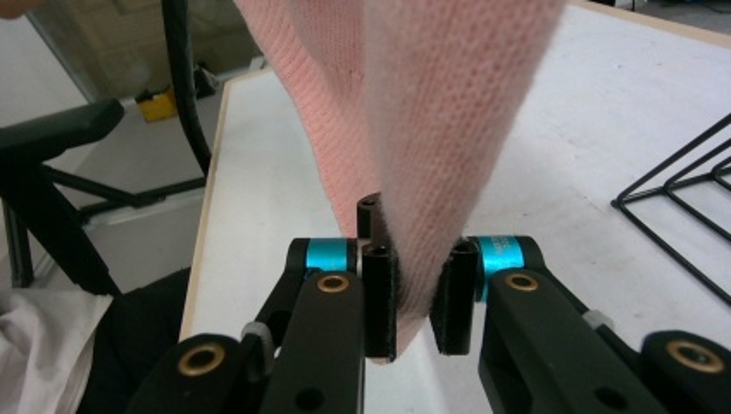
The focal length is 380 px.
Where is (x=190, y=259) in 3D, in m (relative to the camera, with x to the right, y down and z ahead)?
(-0.553, 0.165, 1.186)

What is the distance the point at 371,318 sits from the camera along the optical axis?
0.087 m

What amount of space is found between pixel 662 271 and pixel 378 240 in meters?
0.183

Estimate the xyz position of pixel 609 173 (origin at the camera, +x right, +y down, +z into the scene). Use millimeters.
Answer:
(169, -24, 256)

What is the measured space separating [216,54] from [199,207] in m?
1.467

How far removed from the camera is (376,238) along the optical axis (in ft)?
0.305

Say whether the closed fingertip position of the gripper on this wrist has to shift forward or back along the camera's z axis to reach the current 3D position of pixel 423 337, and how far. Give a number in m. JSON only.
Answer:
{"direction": "forward", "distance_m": 0.080}

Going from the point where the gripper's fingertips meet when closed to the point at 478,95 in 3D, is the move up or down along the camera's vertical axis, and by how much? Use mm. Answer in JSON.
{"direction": "up", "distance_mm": 27}

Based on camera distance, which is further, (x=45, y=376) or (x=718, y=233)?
(x=45, y=376)

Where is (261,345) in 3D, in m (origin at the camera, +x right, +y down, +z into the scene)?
(-0.018, 0.024, 0.065)

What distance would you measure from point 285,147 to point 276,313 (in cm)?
31.4

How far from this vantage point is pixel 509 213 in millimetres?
246

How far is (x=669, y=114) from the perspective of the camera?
11.49 inches

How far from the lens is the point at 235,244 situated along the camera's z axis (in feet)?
0.911

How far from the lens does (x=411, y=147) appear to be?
0.237ft

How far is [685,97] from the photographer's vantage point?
305 mm

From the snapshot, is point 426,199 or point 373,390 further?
point 373,390

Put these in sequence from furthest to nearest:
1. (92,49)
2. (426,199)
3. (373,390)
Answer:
(92,49) > (373,390) > (426,199)

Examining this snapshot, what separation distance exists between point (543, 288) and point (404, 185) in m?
0.034

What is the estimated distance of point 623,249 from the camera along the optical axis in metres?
0.208

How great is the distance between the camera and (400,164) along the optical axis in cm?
7.6

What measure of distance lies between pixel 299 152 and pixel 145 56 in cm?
247.4

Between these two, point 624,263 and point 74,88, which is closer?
point 624,263

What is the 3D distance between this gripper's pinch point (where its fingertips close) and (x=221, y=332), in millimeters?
156

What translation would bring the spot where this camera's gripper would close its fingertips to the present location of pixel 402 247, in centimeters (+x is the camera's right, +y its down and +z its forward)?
(0.0, 0.1, -2.6)

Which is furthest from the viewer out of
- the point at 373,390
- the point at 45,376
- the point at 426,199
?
the point at 45,376

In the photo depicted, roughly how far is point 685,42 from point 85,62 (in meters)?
2.778
